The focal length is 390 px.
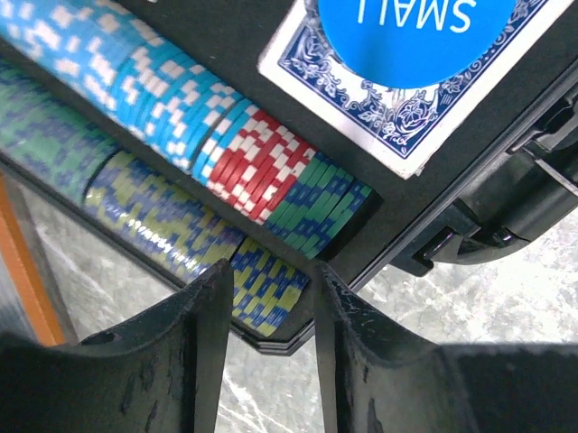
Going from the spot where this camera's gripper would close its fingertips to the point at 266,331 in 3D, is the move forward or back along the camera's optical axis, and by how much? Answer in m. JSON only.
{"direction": "forward", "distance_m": 0.026}

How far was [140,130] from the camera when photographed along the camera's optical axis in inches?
5.71

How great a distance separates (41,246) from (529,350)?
0.328 metres

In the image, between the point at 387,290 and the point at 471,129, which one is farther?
the point at 387,290

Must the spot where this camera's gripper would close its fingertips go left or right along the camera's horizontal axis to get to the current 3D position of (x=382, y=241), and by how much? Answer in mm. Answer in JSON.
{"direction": "right", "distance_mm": 44}

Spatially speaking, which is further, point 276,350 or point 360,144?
point 276,350

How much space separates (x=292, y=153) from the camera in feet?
0.467

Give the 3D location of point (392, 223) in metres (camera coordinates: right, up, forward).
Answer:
(0.040, -0.003, 0.152)

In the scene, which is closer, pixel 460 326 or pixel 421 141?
pixel 421 141

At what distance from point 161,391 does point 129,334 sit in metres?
0.015

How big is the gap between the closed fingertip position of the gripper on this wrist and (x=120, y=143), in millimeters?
87

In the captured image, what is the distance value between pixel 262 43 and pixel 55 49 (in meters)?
0.075

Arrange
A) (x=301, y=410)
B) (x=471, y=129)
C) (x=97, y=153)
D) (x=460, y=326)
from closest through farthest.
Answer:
(x=471, y=129) < (x=97, y=153) < (x=460, y=326) < (x=301, y=410)

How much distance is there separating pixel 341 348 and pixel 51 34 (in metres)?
0.145

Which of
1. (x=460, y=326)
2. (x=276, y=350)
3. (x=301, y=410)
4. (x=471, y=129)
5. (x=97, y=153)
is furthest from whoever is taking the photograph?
(x=301, y=410)

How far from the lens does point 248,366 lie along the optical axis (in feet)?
0.949

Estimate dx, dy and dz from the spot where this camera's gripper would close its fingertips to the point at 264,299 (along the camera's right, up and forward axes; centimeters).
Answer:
(-0.5, -1.8, 2.0)

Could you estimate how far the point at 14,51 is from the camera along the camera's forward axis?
163 mm

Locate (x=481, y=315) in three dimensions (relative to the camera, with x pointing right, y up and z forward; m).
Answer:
(0.109, -0.056, 0.219)

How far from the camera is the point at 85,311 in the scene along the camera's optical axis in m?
0.311

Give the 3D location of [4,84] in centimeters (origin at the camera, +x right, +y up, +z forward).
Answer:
(-12.0, 5.6, 16.3)

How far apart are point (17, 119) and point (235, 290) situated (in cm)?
11.7

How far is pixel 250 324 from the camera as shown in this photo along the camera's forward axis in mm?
178

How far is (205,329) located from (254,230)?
76 mm

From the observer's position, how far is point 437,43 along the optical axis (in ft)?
0.336

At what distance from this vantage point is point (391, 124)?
5.11 inches

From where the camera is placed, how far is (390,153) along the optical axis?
134 millimetres
